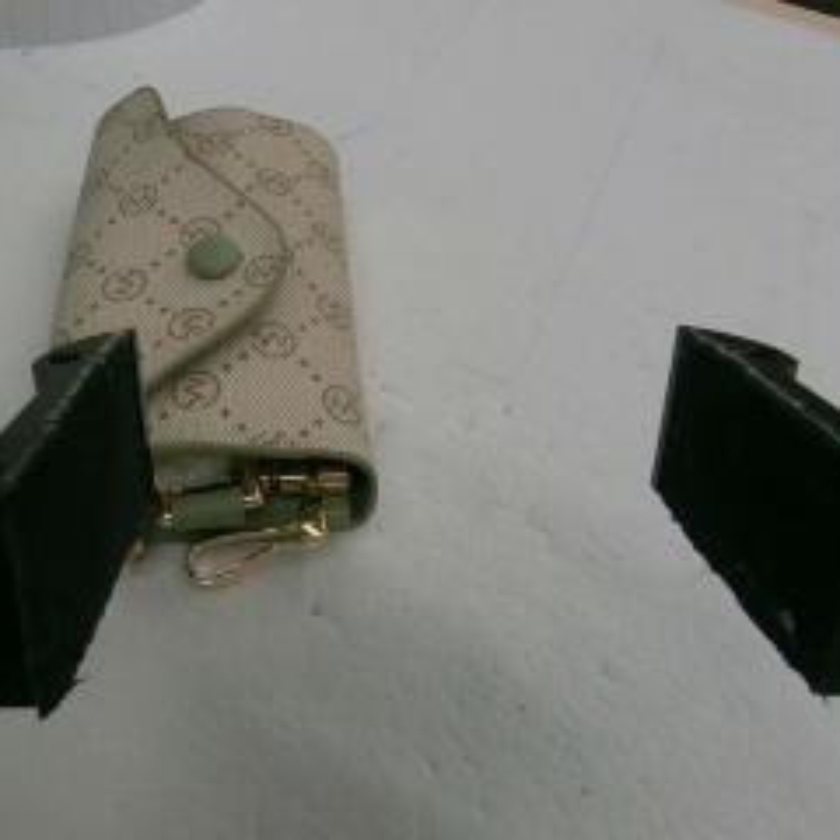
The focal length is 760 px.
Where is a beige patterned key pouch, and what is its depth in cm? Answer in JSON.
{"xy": [204, 264], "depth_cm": 14.4}
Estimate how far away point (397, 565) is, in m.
0.15
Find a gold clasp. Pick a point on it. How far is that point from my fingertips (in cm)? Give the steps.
Where the fingertips would meet: at (402, 463), depth: about 11.2 cm
Gold clasp: at (302, 533), depth: about 14.2 cm
Ahead = object depth - fingertip depth = 14.2 - 11.2 = 3.0 cm
Right of the fingertips: about -1.6 cm
Down from the fingertips: about 1.5 cm
Distance = sqrt(ahead^2 + right^2 + down^2) = sqrt(3.0^2 + (-1.6)^2 + 1.5^2) = 3.7 cm
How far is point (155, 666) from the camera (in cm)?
13.0
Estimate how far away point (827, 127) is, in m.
0.26
